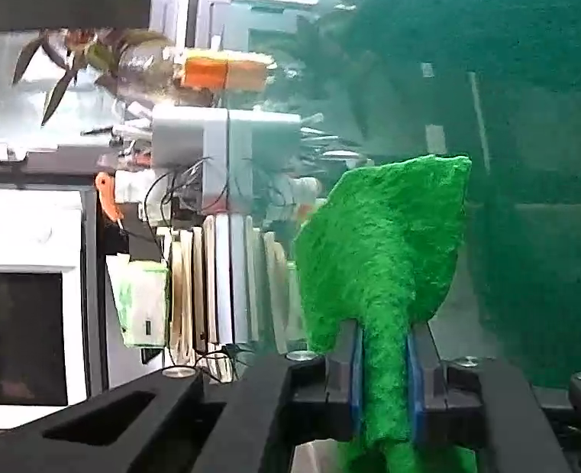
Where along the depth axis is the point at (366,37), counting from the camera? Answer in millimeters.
262 mm
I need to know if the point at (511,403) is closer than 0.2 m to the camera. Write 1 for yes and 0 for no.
1
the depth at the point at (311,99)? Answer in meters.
0.347 m
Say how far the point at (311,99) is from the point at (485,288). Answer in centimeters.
20.7 cm
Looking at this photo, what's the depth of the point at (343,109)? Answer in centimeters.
29.5 cm
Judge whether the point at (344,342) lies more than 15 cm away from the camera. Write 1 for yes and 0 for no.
0
